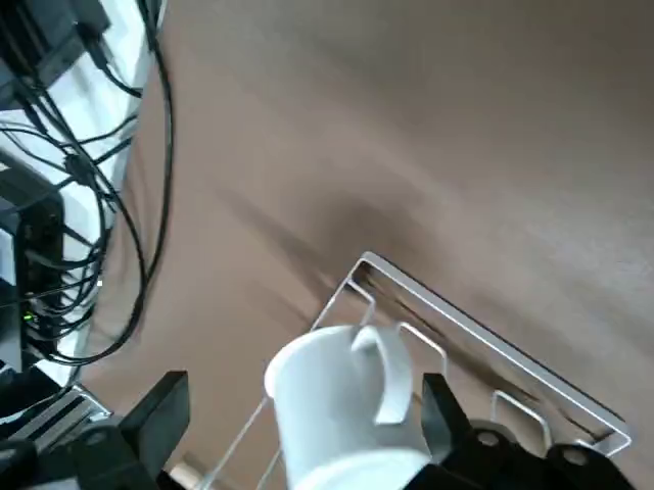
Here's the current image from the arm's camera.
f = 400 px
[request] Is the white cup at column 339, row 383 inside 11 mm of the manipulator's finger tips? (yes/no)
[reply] no
